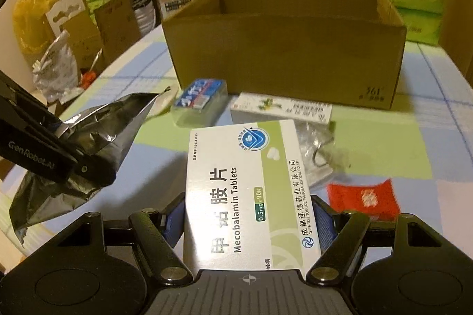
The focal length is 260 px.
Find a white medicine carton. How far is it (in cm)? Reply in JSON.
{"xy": [250, 217], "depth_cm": 11.9}
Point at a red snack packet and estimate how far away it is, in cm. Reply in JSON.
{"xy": [376, 201], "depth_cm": 21.0}
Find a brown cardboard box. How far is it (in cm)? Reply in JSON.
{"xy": [305, 41], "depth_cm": 30.0}
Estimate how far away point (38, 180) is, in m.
0.128
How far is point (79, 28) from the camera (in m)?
1.013
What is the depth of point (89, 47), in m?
1.079
